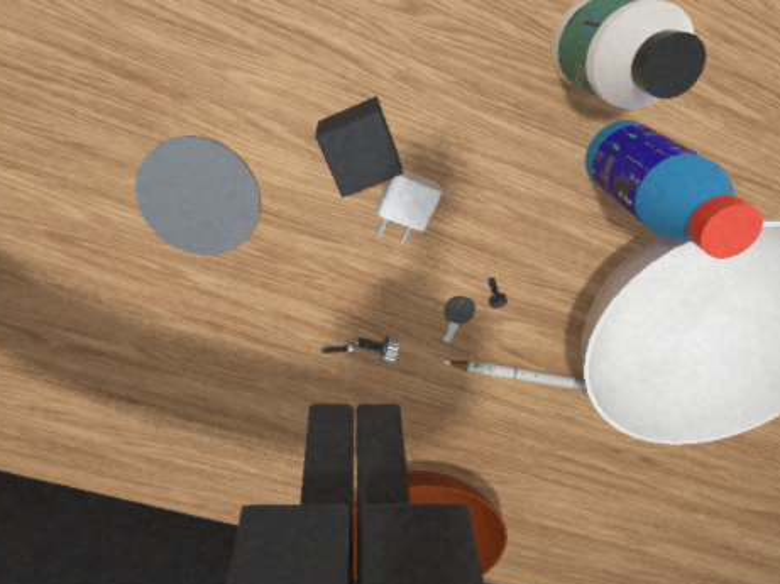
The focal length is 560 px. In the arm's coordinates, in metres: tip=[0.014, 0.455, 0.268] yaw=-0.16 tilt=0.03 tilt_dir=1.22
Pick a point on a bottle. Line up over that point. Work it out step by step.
Bottle: pixel (628, 51)
Going straight down, the gripper lands at: (352, 164)
Error right in the image ≈ 0.141 m
Error up in the image ≈ 0.071 m
Image right, in the arm's axes = (cos(yaw), sin(yaw)) = (cos(-0.16), sin(-0.16)) = (0.987, -0.159)
Image up, in the arm's axes = (-sin(yaw), cos(yaw)) = (0.159, 0.987)
Move = error right × image right + error up × image up = 0.141 × (0.987, -0.159) + 0.071 × (0.159, 0.987) = (0.150, 0.048) m
Goal = tip + move = (0.014, 0.455) + (0.150, 0.048) = (0.164, 0.503) m
Distance to move = √(0.150² + 0.048²) = 0.157 m
Lined up before the move (within 0.02 m)? 0.157 ≥ 0.02, so no
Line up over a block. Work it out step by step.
Block: pixel (359, 148)
Going straight down, the gripper lands at: (352, 164)
Error right in the image ≈ 0.005 m
Error up in the image ≈ 0.011 m
Image right, in the arm's axes = (cos(yaw), sin(yaw)) = (cos(-0.16), sin(-0.16)) = (0.987, -0.159)
Image up, in the arm's axes = (-sin(yaw), cos(yaw)) = (0.159, 0.987)
Move = error right × image right + error up × image up = 0.005 × (0.987, -0.159) + 0.011 × (0.159, 0.987) = (0.007, 0.010) m
Goal = tip + move = (0.014, 0.455) + (0.007, 0.010) = (0.021, 0.465) m
Distance to move = √(0.007² + 0.010²) = 0.012 m
Lined up before the move (within 0.02 m)? 0.012 < 0.02, so yes
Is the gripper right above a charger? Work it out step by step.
Charger: pixel (408, 202)
Going straight down, the gripper lands at: (352, 164)
Error right in the image ≈ 0.041 m
Error up in the image ≈ -0.033 m
Image right, in the arm's axes = (cos(yaw), sin(yaw)) = (cos(-0.16), sin(-0.16)) = (0.987, -0.159)
Image up, in the arm's axes = (-sin(yaw), cos(yaw)) = (0.159, 0.987)
Move = error right × image right + error up × image up = 0.041 × (0.987, -0.159) + (-0.033) × (0.159, 0.987) = (0.035, -0.039) m
Goal = tip + move = (0.014, 0.455) + (0.035, -0.039) = (0.049, 0.416) m
Distance to move = √(0.035² + (-0.039)²) = 0.052 m
Lined up (within 0.02 m)? 0.052 ≥ 0.02, so no
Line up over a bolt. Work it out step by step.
Bolt: pixel (381, 347)
Going straight down, the gripper lands at: (352, 164)
Error right in the image ≈ 0.024 m
Error up in the image ≈ -0.164 m
Image right, in the arm's axes = (cos(yaw), sin(yaw)) = (cos(-0.16), sin(-0.16)) = (0.987, -0.159)
Image up, in the arm's axes = (-sin(yaw), cos(yaw)) = (0.159, 0.987)
Move = error right × image right + error up × image up = 0.024 × (0.987, -0.159) + (-0.164) × (0.159, 0.987) = (-0.002, -0.166) m
Goal = tip + move = (0.014, 0.455) + (-0.002, -0.166) = (0.012, 0.289) m
Distance to move = √((-0.002)² + (-0.166)²) = 0.166 m
Lined up before the move (within 0.02 m)? 0.166 ≥ 0.02, so no
